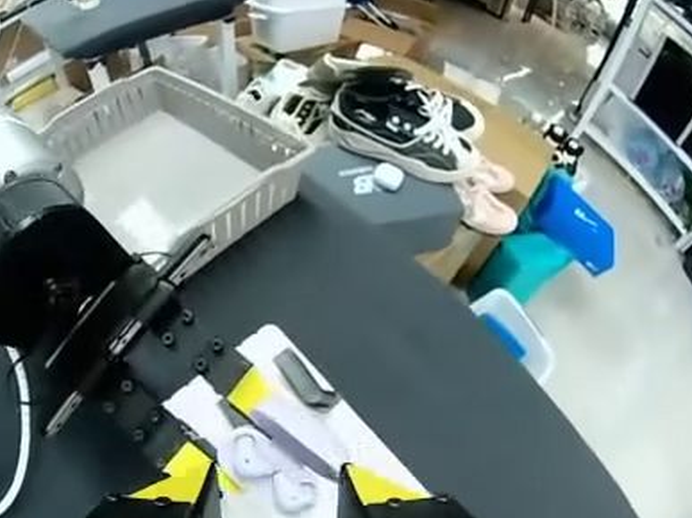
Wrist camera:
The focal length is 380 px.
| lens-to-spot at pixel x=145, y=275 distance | 0.5 ft |
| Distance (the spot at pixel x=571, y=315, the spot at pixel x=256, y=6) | 6.2 ft |
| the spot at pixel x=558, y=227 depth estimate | 3.7 ft |
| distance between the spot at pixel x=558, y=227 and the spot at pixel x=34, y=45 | 11.7 ft |
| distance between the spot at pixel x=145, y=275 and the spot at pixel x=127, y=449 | 0.7 ft |
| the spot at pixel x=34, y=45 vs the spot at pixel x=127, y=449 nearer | The spot at pixel x=127, y=449 |
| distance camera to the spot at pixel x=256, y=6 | 4.4 ft |
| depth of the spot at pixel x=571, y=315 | 4.8 ft |
